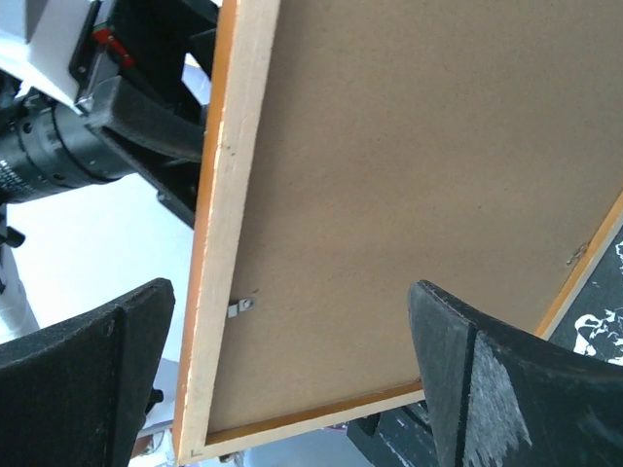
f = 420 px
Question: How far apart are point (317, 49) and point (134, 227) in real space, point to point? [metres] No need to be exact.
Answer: ~0.68 metres.

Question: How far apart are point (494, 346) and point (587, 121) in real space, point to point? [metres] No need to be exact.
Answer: ~0.24 metres.

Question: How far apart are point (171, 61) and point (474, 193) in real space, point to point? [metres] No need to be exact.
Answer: ~0.18 metres.

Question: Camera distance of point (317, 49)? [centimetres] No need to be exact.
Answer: ~16 centimetres.

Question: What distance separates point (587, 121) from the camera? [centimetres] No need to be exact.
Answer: ~26 centimetres.

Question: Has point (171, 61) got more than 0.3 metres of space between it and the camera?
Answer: No.

